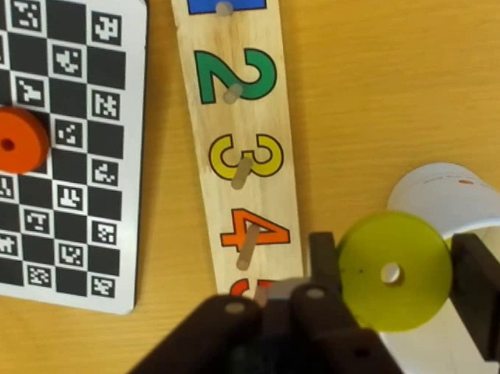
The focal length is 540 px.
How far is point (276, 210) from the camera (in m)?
0.31
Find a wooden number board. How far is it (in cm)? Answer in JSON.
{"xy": [235, 125], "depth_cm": 29.4}
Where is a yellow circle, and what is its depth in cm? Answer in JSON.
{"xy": [395, 309], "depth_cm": 17.3}
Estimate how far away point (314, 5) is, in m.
0.28
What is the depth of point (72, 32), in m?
0.27
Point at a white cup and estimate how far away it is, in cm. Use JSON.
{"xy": [450, 198], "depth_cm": 23.9}
